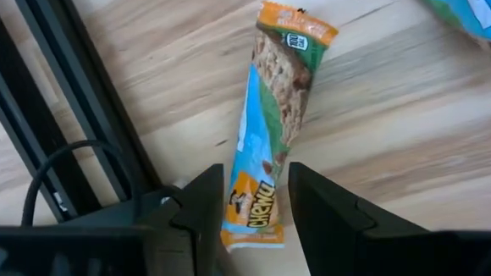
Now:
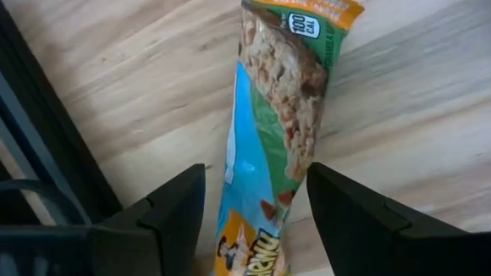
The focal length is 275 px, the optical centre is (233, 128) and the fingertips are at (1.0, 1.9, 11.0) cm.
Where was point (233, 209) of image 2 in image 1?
[242, 169]
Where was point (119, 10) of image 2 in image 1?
[165, 23]
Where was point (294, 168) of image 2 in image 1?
[286, 137]
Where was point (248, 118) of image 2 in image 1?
[256, 103]
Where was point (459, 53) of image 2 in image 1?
[403, 64]
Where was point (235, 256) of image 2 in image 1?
[243, 203]
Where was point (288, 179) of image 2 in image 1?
[282, 145]
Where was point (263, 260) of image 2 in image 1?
[263, 204]
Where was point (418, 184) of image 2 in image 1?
[377, 156]
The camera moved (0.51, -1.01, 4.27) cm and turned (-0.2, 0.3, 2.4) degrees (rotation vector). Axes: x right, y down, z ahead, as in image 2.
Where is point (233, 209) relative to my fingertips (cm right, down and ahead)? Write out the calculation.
In image 1: (242, 169)
Lens distortion: small
Corrected for the turn = (242, 169) rotated by (0.2, -0.3, -2.4) degrees = (242, 168)
Shift in y = 168 - 209 = -41 px
Pixels from centre = 168 - 128 = 40 px
Depth = (focal length × move down - pixels from centre × move ahead) / shift = (275 × (-1.01) - 40 × 4.27) / (-41) = (-277.75 - 170.8) / (-41) = -448.55 / (-41) = 10.9 cm
Right of the camera = (x - centre x) × depth / focal length = (233 - 233) × 10.9 / 275 = 0.0 cm
Down from the camera = (y - centre y) × depth / focal length = (209 - 128) × 10.9 / 275 = 3.2 cm
Offset = (right, down, depth) - fingertips = (0.0, 3.2, 10.9) - (1.0, 1.9, 11.0) = (-1.0, 1.3, -0.1) cm
Between the fingers? maybe
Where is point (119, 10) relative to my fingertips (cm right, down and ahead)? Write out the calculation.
In image 1: (165, 23)
Lens distortion: small
Corrected for the turn = (165, 23) rotated by (0.2, -0.3, -2.4) degrees = (159, 25)
Shift in x = 159 - 119 = 40 px
Pixels from centre = 159 - 233 = -74 px
Depth = (focal length × move right - pixels from centre × move ahead) / shift = (275 × 0.51 - (-74) × 4.27) / 40 = (140.25 - (-315.98)) / 40 = 456.23 / 40 = 11.4 cm
Right of the camera = (x - centre x) × depth / focal length = (119 - 233) × 11.4 / 275 = -4.7 cm
Down from the camera = (y - centre y) × depth / focal length = (10 - 128) × 11.4 / 275 = -4.9 cm
Offset = (right, down, depth) - fingertips = (-4.7, -4.9, 11.4) - (1.0, 1.9, 11.0) = (-5.7, -6.8, 0.4) cm
Between the fingers? no
